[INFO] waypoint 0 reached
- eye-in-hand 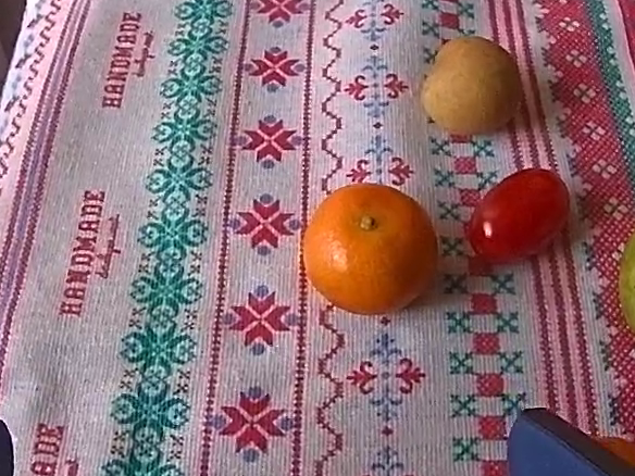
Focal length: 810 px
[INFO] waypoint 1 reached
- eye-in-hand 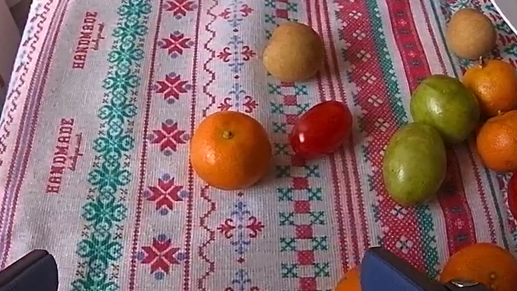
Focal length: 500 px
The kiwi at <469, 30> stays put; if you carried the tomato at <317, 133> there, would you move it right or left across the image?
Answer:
right
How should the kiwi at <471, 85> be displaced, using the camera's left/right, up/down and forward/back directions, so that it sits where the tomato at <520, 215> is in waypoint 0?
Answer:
right 1 cm, down 4 cm and back 2 cm
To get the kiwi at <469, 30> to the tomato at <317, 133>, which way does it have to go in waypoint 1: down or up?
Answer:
down
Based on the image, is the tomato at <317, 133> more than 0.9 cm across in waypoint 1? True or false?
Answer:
true
